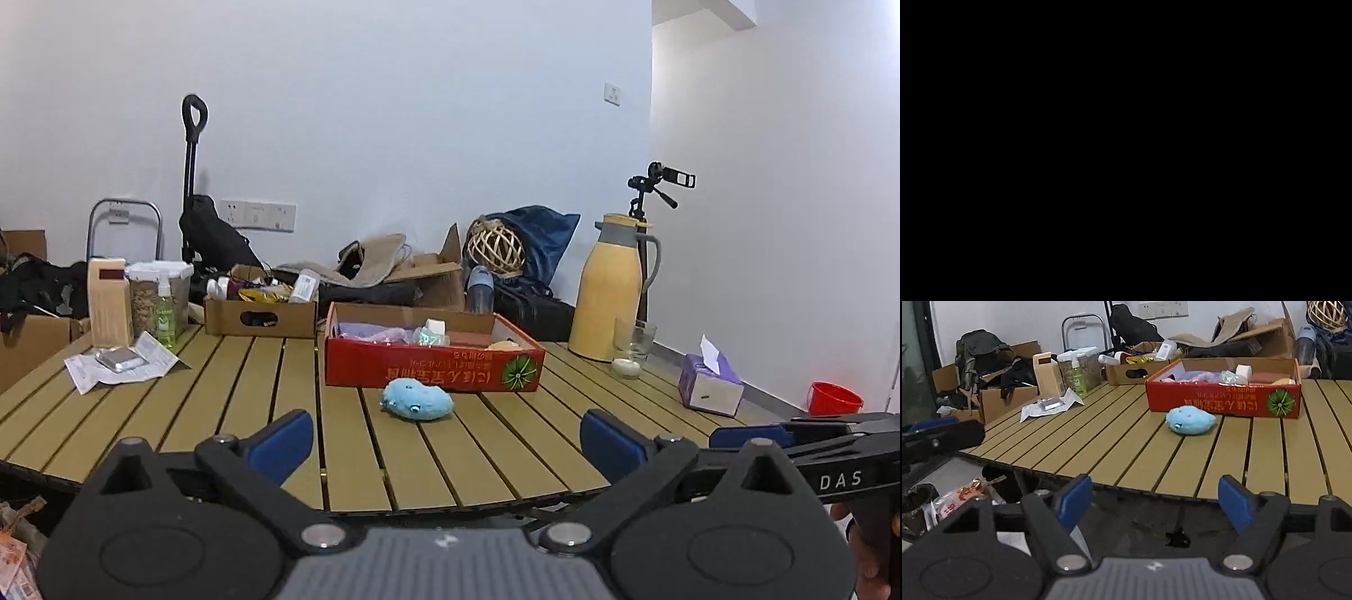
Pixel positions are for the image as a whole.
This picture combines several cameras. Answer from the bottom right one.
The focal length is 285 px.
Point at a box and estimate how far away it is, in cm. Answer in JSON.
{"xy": [1224, 399], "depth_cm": 54.8}
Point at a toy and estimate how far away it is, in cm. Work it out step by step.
Location: (1190, 420)
Opposite edges: (1165, 420), (1216, 420)
Apparent size = 1216 - 1165 = 51 px
Actual size ≈ 9.2 cm
Depth = focal length · actual size / apparent size = 285 · 9.2 / 51 = 51.4 cm
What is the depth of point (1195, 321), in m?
1.313
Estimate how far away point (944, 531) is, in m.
0.060
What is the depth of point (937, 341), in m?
1.480
